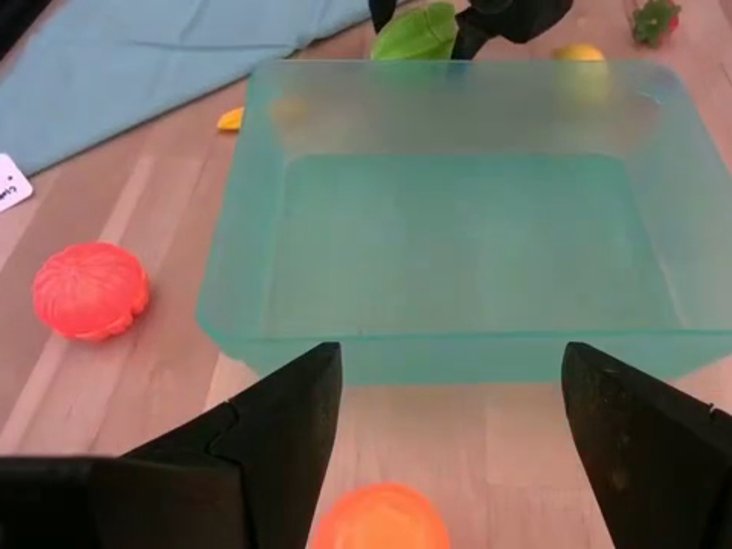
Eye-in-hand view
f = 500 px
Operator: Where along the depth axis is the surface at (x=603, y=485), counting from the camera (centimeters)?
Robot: About 8.4 cm.
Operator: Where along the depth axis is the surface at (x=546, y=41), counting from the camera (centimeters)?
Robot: About 41.5 cm.
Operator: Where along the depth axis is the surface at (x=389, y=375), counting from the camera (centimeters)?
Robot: About 23.8 cm.
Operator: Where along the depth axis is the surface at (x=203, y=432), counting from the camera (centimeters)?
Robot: About 6.7 cm.
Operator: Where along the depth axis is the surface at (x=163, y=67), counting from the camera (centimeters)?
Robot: About 40.5 cm.
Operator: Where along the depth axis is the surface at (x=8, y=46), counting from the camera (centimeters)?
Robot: About 43.0 cm.
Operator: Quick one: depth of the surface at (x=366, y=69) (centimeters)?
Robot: Somewhere near 29.9 cm.
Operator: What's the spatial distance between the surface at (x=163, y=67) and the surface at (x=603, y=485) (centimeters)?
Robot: Around 42.9 cm, point to point.
